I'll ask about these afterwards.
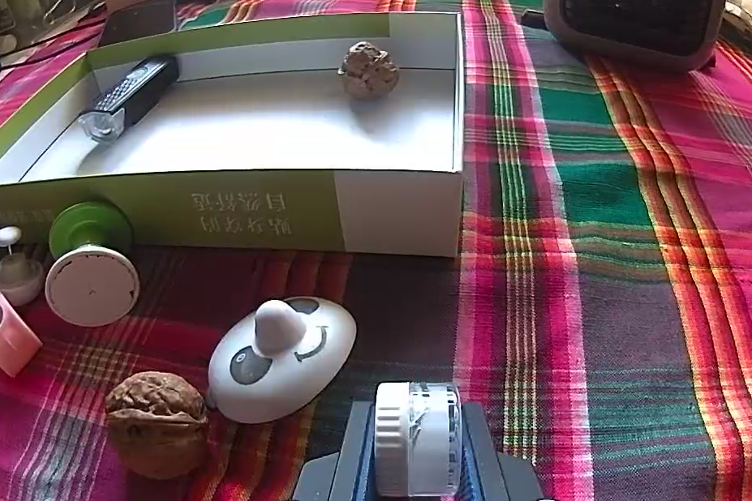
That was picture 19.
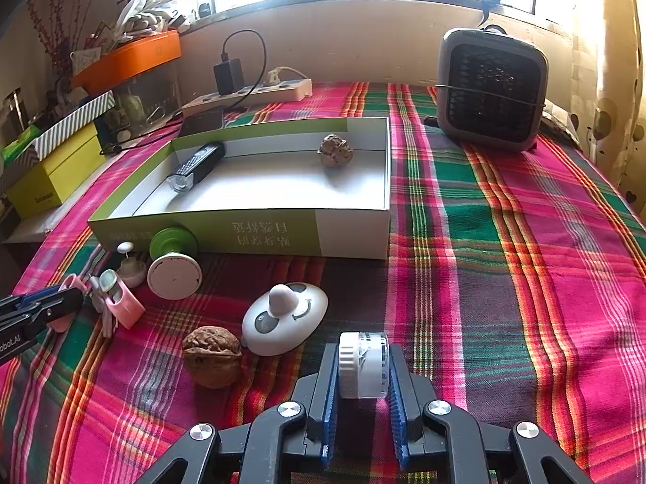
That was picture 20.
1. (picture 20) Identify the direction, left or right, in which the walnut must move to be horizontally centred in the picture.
right
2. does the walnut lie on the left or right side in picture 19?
left
